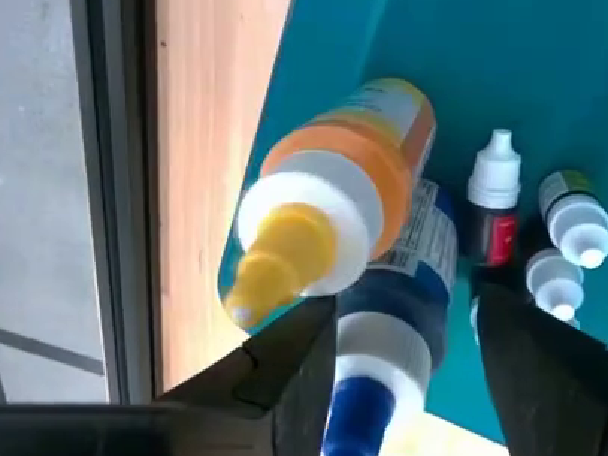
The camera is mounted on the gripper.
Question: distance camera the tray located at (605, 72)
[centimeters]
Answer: 14.3

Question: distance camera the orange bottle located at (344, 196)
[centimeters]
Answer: 9.1

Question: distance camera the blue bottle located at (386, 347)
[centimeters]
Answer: 10.4

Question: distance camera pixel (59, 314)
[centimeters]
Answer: 156.7

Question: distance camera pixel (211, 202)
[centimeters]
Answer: 21.5

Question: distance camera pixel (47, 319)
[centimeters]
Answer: 159.2

